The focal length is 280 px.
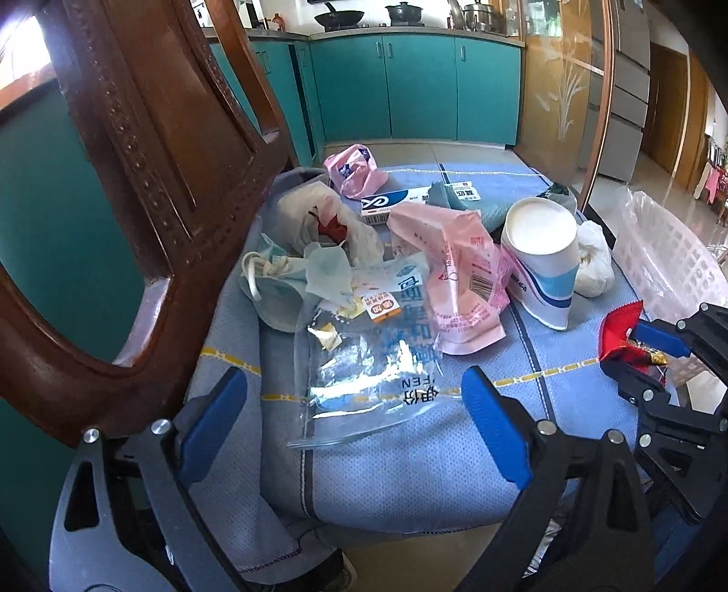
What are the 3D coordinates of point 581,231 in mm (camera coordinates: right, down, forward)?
(205, -56, 184)

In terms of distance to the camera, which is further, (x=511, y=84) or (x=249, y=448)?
(x=511, y=84)

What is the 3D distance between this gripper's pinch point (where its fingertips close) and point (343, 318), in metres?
0.037

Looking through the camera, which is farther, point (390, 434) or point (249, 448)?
point (390, 434)

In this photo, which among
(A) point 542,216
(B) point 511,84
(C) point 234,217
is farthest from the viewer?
(B) point 511,84

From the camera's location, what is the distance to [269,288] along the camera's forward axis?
185 millimetres

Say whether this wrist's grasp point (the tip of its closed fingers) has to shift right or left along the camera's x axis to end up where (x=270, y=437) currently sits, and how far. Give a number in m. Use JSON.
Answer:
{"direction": "left", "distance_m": 0.053}

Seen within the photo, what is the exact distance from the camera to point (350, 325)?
6.21 inches

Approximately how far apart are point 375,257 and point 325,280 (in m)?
0.079

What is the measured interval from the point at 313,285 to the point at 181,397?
10.1cm

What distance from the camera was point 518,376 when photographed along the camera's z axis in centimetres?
16.4

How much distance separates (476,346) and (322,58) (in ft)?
5.654

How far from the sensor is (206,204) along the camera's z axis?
0.568 feet

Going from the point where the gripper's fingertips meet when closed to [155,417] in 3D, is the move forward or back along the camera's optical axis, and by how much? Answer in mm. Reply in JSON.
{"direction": "back", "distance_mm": 23}

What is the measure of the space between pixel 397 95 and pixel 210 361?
1712mm

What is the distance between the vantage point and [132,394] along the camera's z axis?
9.8 cm

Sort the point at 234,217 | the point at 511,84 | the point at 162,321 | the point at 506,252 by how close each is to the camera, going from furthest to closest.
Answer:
the point at 511,84 → the point at 234,217 → the point at 506,252 → the point at 162,321

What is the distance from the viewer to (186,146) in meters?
0.154

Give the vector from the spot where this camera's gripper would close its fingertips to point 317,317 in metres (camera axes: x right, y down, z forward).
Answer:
(-0.021, -0.020, 0.038)

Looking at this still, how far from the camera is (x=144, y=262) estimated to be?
0.129 m

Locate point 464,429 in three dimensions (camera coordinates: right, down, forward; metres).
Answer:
(0.070, 0.084, 0.150)

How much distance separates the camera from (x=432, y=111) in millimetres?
1368

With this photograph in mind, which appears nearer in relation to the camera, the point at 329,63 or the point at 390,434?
the point at 390,434

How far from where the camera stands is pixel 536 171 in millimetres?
348

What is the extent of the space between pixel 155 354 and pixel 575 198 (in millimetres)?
356

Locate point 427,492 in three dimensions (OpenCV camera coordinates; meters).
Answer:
(0.043, 0.115, 0.128)

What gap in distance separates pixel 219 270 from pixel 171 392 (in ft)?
0.290
